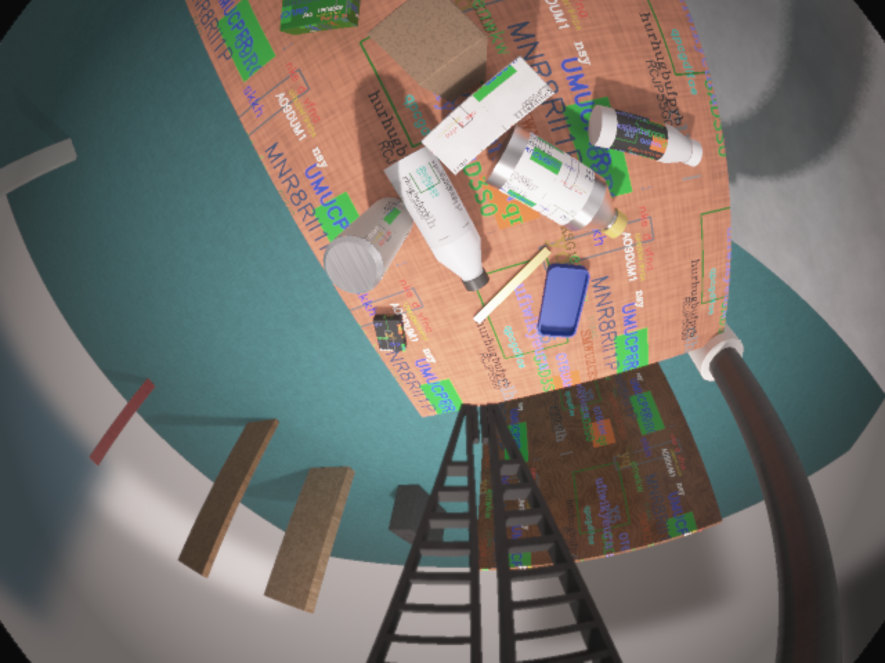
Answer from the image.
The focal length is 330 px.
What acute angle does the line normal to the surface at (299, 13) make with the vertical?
0 degrees

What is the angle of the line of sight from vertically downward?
37 degrees

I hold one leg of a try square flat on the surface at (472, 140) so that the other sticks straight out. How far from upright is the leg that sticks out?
0 degrees

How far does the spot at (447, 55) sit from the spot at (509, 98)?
2.7 inches

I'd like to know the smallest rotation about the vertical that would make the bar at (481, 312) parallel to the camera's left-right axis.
54 degrees

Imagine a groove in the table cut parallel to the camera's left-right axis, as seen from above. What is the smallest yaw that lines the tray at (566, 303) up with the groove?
89 degrees

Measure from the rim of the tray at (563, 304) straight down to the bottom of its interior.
0.4 inches

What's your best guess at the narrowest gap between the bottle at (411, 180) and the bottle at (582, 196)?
1.2 inches

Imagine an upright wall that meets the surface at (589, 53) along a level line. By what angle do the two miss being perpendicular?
0 degrees

